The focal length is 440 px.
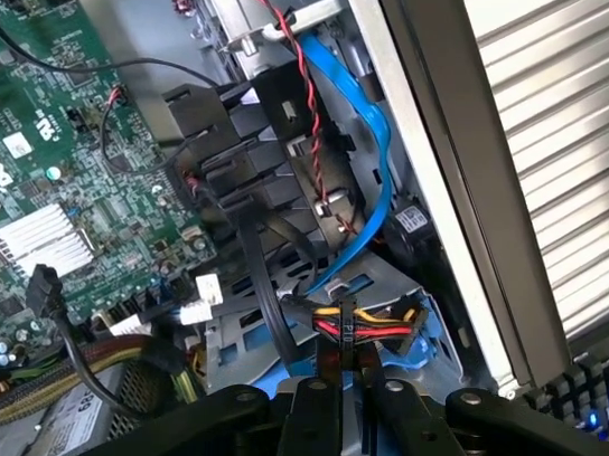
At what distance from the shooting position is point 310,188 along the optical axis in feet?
0.783

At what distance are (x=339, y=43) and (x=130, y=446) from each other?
167mm

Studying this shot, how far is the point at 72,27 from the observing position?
273mm

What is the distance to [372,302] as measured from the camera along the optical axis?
0.214 meters

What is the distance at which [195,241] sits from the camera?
0.317 metres

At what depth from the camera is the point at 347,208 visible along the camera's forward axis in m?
0.246

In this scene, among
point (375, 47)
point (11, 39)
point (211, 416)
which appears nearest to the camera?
point (211, 416)

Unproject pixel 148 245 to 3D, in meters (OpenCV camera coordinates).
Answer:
(-0.110, 0.012, 0.311)

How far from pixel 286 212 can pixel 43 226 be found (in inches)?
6.36

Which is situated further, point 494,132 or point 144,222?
point 144,222

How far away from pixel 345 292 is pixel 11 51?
0.247 m

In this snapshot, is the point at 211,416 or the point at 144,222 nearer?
the point at 211,416

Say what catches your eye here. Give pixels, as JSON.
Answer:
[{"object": "flat blue ribbon cable", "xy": [384, 153]}]

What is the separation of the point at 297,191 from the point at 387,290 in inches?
2.85

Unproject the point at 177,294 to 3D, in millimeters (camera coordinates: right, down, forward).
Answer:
(-86, 45, 299)

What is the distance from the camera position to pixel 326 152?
0.236 meters

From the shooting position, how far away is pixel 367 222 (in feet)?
0.781

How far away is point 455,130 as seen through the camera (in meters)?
0.178
